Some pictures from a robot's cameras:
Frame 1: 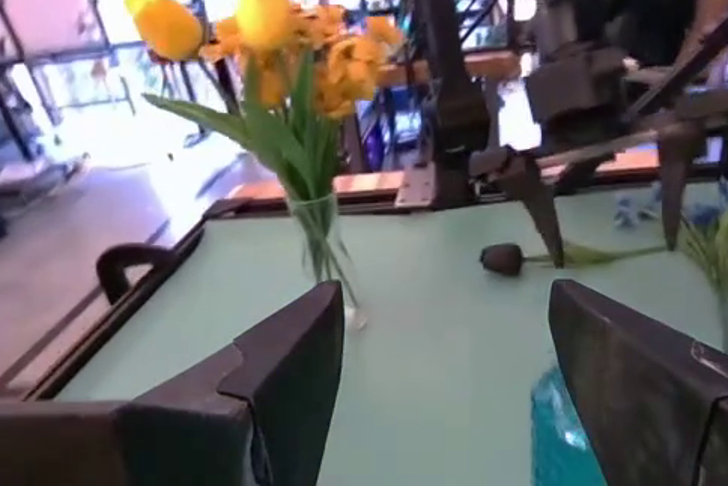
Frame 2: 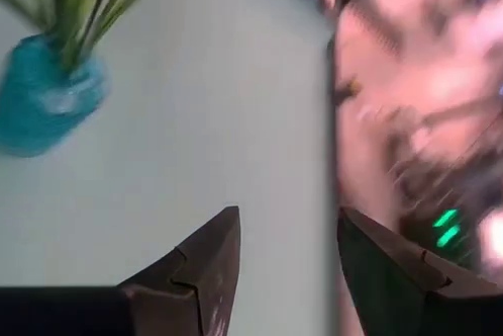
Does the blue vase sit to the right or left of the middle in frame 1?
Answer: right
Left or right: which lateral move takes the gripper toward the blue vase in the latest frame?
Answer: left
